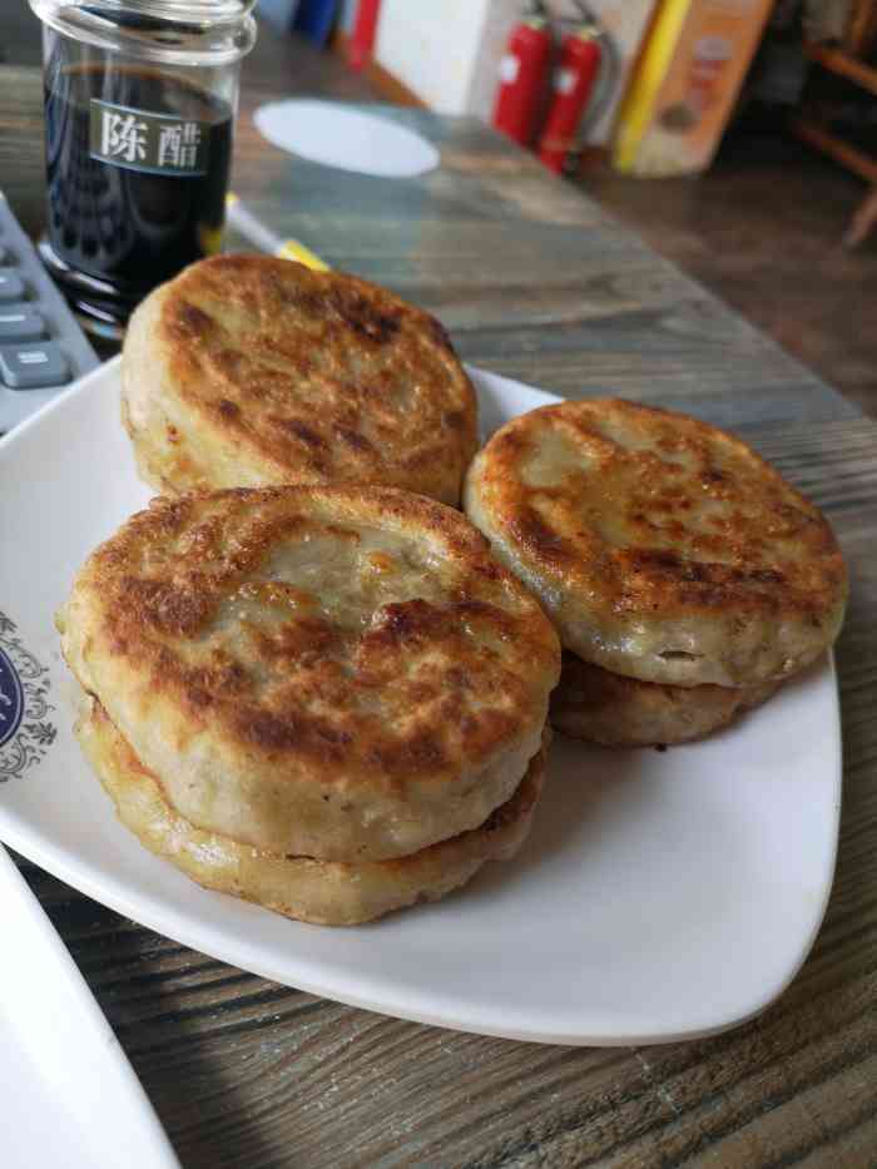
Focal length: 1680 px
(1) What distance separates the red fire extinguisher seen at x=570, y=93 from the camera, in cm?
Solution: 442.1 centimetres
